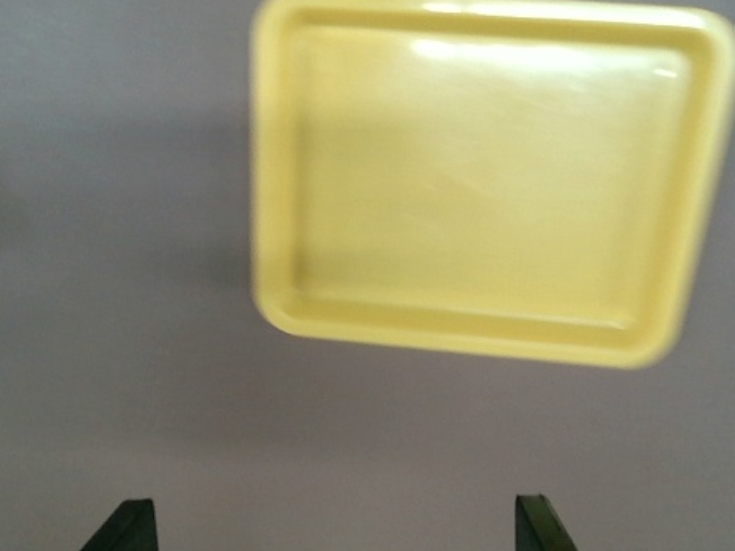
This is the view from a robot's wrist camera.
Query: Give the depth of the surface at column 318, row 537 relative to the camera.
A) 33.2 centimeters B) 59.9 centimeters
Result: B) 59.9 centimeters
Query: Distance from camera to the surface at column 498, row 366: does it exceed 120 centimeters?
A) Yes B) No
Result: B) No
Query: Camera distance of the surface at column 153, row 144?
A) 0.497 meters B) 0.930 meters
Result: A) 0.497 meters
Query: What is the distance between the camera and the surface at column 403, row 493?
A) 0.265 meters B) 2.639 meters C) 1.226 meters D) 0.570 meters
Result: D) 0.570 meters
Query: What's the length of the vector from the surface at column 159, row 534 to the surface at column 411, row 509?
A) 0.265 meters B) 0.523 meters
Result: A) 0.265 meters
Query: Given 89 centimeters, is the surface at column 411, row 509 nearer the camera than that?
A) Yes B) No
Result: A) Yes
